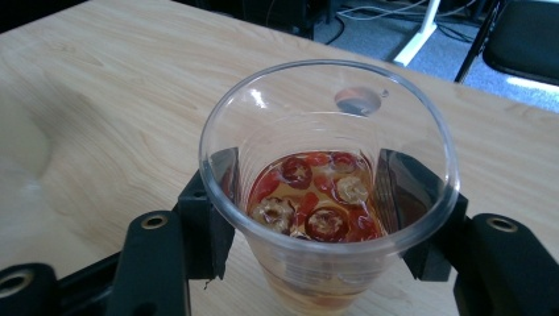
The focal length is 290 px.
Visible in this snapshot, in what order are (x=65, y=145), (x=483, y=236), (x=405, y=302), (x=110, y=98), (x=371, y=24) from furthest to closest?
(x=371, y=24)
(x=110, y=98)
(x=65, y=145)
(x=405, y=302)
(x=483, y=236)

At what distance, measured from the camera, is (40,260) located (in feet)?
0.68

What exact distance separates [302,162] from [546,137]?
27.5 centimetres

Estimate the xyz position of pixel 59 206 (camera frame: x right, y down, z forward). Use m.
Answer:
(-0.184, 0.041, 0.238)

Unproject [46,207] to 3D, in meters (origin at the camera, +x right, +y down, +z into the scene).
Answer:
(-0.194, 0.042, 0.238)

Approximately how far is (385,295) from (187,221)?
0.16 meters

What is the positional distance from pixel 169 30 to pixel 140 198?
1.012 ft

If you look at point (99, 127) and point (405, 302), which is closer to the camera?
point (405, 302)

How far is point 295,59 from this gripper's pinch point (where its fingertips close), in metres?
0.29

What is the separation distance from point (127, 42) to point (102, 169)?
24.8cm

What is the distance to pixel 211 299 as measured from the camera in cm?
18.7

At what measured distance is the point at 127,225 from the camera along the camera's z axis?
0.23 meters

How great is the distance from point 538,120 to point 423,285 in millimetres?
219

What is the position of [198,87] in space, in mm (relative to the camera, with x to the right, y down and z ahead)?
(-95, -83, 339)

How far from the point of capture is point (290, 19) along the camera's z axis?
1.54 metres

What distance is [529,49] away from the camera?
65.9cm

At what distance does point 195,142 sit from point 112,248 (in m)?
0.12

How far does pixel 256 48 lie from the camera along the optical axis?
0.39 metres

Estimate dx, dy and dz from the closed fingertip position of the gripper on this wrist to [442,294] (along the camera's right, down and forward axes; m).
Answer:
(0.095, 0.081, 0.069)

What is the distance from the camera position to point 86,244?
21.5 cm

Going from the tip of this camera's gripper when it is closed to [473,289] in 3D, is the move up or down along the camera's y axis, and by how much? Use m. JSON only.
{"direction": "down", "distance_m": 0.023}

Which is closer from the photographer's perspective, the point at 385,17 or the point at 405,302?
the point at 405,302

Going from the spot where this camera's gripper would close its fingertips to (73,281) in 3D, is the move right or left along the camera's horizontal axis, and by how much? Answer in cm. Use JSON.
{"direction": "left", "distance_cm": 5.4}

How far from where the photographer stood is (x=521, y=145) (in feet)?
0.84

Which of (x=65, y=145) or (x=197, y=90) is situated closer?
(x=65, y=145)

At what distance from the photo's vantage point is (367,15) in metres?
1.82

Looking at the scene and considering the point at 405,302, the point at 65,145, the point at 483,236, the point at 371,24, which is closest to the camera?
the point at 483,236
